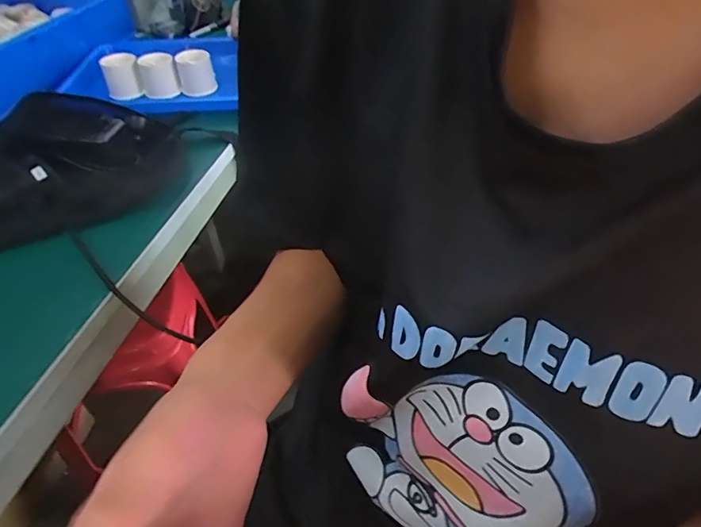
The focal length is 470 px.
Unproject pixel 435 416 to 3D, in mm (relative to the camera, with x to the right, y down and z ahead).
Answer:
(51, 91, 279)

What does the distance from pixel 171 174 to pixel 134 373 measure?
1.234 ft

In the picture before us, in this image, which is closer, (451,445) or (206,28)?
(451,445)

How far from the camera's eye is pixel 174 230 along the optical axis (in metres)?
0.534

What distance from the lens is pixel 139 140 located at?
0.605m

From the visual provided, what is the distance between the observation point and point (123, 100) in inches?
27.53

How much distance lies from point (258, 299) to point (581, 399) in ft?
0.690

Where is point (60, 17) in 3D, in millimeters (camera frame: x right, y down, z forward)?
(-531, -449, 853)

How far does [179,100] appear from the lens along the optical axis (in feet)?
2.352

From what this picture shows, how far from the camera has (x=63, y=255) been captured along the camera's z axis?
0.533 meters

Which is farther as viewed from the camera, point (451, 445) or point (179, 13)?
point (179, 13)

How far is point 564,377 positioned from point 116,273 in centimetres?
59.4

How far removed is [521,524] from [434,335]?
137 millimetres

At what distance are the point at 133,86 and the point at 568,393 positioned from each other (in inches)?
28.98

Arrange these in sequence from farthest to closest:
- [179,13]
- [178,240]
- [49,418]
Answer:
[179,13] → [178,240] → [49,418]

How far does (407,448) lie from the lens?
309 mm

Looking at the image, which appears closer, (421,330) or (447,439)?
(421,330)

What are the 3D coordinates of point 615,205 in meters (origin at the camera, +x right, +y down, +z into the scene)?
(0.094, -0.020, 0.165)

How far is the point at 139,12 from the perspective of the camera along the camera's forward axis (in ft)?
2.922

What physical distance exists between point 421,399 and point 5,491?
0.334 m

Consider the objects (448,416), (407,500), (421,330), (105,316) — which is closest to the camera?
(421,330)

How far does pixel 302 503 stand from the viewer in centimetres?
42.9

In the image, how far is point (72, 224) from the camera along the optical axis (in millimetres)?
517
